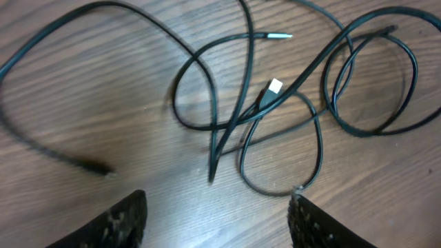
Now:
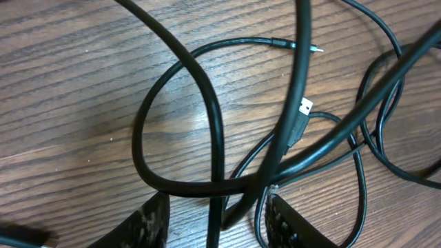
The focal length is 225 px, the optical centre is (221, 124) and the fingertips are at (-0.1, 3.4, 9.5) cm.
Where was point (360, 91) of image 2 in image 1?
[323, 74]
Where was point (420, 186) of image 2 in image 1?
[367, 145]
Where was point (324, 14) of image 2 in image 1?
[295, 15]
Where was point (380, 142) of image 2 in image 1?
[335, 110]
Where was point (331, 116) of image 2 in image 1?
[298, 92]
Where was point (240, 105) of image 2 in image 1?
[231, 85]
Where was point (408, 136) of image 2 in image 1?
[360, 107]
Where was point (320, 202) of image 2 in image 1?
[288, 154]
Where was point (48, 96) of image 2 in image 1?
[102, 82]
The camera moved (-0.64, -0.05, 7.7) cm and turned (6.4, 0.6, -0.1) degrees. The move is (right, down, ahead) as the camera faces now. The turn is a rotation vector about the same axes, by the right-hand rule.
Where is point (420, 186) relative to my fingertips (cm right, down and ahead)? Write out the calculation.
Same point in image 1: (367, 145)
Lens distortion: small
Corrected for the turn = (367, 145) rotated by (-6.4, -0.6, 0.1) degrees = (366, 171)
Shift in x = 366 - 420 = -54 px
Pixels from centre = 366 - 221 = 145 px
Depth = (focal length × move right - pixels from centre × move ahead) / shift = (225 × (-0.64) - 145 × 7.7) / (-54) = (-144 - 1116.5) / (-54) = -1260.5 / (-54) = 23.3 cm
Right of the camera ≈ 21.0 cm
Down from the camera ≈ 6.5 cm
From the fingertips = (right, down, depth) - fingertips = (21.0, 6.5, 23.3) - (-0.1, 3.4, 9.5) = (21.1, 3.1, 13.8) cm
Is that point where the fingertips would close? no
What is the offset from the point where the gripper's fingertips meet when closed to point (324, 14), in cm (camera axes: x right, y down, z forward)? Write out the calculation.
Same point in image 1: (295, 15)
Lens distortion: small
Corrected for the turn = (295, 15) rotated by (-6.4, -0.6, 0.1) degrees = (289, 45)
Shift in x = 289 - 324 = -35 px
Pixels from centre = 289 - 221 = 68 px
Depth = (focal length × move right - pixels from centre × move ahead) / shift = (225 × (-0.64) - 68 × 7.7) / (-35) = (-144 - 523.6) / (-35) = -667.6 / (-35) = 19.1 cm
Right of the camera ≈ 8.9 cm
Down from the camera ≈ -9.5 cm
From the fingertips = (right, down, depth) - fingertips = (8.9, -9.5, 19.1) - (-0.1, 3.4, 9.5) = (9.0, -12.9, 9.6) cm
Is that point where the fingertips would close? no
